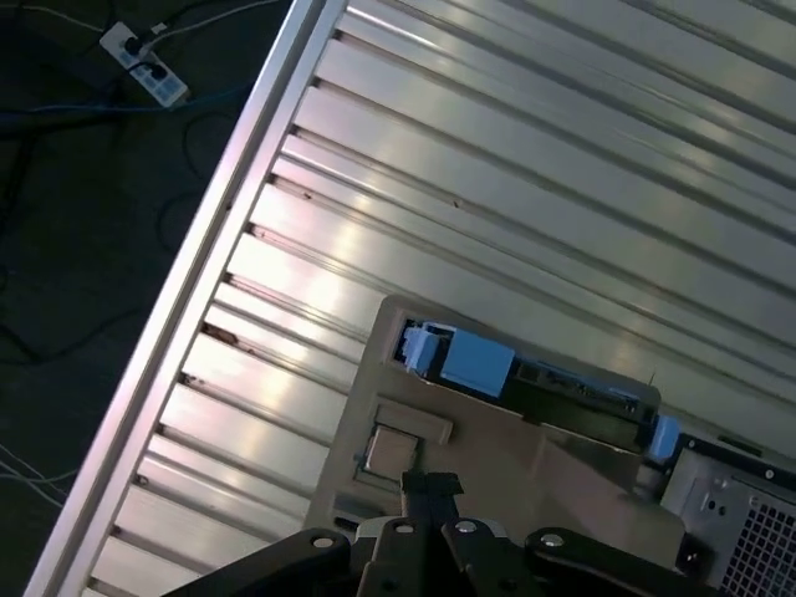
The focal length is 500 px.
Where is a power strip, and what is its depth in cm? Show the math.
Position in the image: (167, 90)
Edges: (134, 77), (156, 55)
Span in pixels = √((156 - 134)² + (77 - 55)²) = 31 px
True span ≈ 7.4 cm
Depth = focal length × true span / span in pixels = 500 × 7.4 / 31 = 119.4 cm
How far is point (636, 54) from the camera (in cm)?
37.3
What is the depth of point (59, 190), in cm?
116.9
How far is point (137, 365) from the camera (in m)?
0.354
